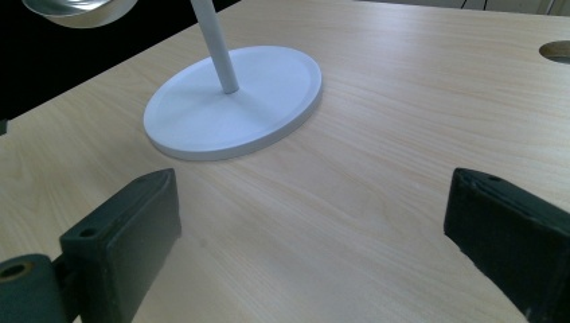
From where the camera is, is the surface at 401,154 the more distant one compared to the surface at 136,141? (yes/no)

No

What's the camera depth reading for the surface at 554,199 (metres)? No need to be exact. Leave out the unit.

0.19

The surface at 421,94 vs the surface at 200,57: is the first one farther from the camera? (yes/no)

No

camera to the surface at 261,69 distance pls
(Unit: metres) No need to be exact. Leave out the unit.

0.36

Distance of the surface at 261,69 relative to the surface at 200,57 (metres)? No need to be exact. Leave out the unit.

0.14

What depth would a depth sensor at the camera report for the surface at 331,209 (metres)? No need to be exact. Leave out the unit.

0.21

